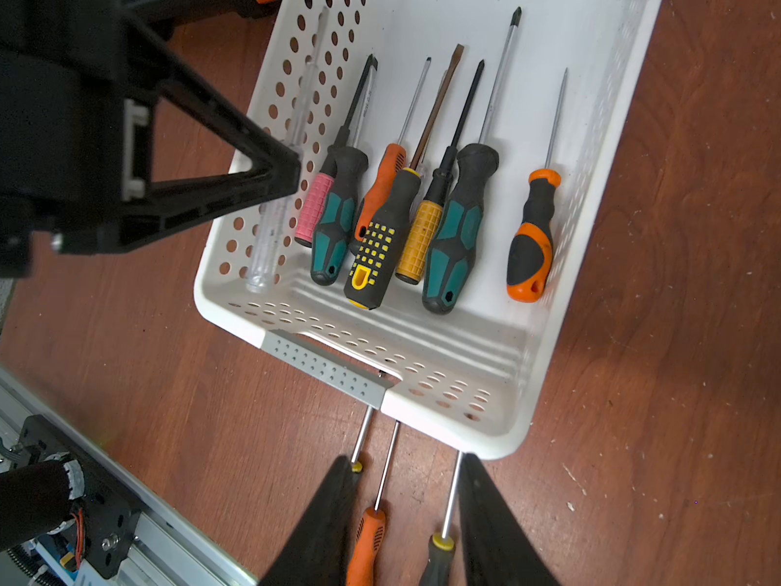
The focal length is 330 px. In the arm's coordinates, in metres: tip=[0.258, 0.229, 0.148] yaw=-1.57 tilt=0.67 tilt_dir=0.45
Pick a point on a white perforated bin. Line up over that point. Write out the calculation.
White perforated bin: at (468, 359)
Going straight down, the gripper lands at: (445, 421)
Offset right in the picture ≈ -0.001 m
Offset up in the picture ≈ 0.020 m
Picture right, in the arm's axes = (cos(yaw), sin(yaw)) = (cos(-1.57), sin(-1.57)) = (0.001, -1.000)
Picture up, in the arm's axes = (-sin(yaw), cos(yaw)) = (1.000, 0.001)
Move = offset right * picture right + offset up * picture up = -0.001 * (0.001, -1.000) + 0.020 * (1.000, 0.001) = (0.020, 0.001) m
Goal = tip + move = (0.258, 0.229) + (0.020, 0.001) = (0.278, 0.230) m
Distance to move = sqrt(0.020^2 + 0.001^2) = 0.02002 m
Lined up before the move (within 0.02 m)? 0.02002 >= 0.02, so no
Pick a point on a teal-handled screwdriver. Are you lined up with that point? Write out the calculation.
Teal-handled screwdriver: at (451, 253)
Going straight down, the gripper lands at: (445, 421)
Offset right in the picture ≈ -0.005 m
Offset up in the picture ≈ 0.084 m
Picture right, in the arm's axes = (cos(yaw), sin(yaw)) = (cos(-1.57), sin(-1.57)) = (0.001, -1.000)
Picture up, in the arm's axes = (-sin(yaw), cos(yaw)) = (1.000, 0.001)
Move = offset right * picture right + offset up * picture up = -0.005 * (0.001, -1.000) + 0.084 * (1.000, 0.001) = (0.084, 0.005) m
Goal = tip + move = (0.258, 0.229) + (0.084, 0.005) = (0.342, 0.234) m
Distance to move = sqrt(0.084^2 + 0.005^2) = 0.084 m
Lined up (within 0.02 m)? 0.084 >= 0.02, so no
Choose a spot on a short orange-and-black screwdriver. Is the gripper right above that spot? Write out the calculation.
Short orange-and-black screwdriver: at (529, 249)
Going straight down, the gripper lands at: (445, 421)
Offset right in the picture ≈ 0.042 m
Offset up in the picture ≈ 0.085 m
Picture right, in the arm's axes = (cos(yaw), sin(yaw)) = (cos(-1.57), sin(-1.57)) = (0.001, -1.000)
Picture up, in the arm's axes = (-sin(yaw), cos(yaw)) = (1.000, 0.001)
Move = offset right * picture right + offset up * picture up = 0.042 * (0.001, -1.000) + 0.085 * (1.000, 0.001) = (0.085, -0.042) m
Goal = tip + move = (0.258, 0.229) + (0.085, -0.042) = (0.343, 0.187) m
Distance to move = sqrt(0.085^2 + (-0.042)^2) = 0.095 m
Lined up (within 0.02 m)? 0.095 >= 0.02, so no
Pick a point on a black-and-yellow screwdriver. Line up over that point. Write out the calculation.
Black-and-yellow screwdriver: at (386, 237)
Going straight down, the gripper lands at: (445, 421)
Offset right in the picture ≈ -0.047 m
Offset up in the picture ≈ 0.096 m
Picture right, in the arm's axes = (cos(yaw), sin(yaw)) = (cos(-1.57), sin(-1.57)) = (0.001, -1.000)
Picture up, in the arm's axes = (-sin(yaw), cos(yaw)) = (1.000, 0.001)
Move = offset right * picture right + offset up * picture up = -0.047 * (0.001, -1.000) + 0.096 * (1.000, 0.001) = (0.096, 0.047) m
Goal = tip + move = (0.258, 0.229) + (0.096, 0.047) = (0.354, 0.276) m
Distance to move = sqrt(0.096^2 + 0.047^2) = 0.107 m
Lined up before the move (within 0.02 m)? 0.107 >= 0.02, so no
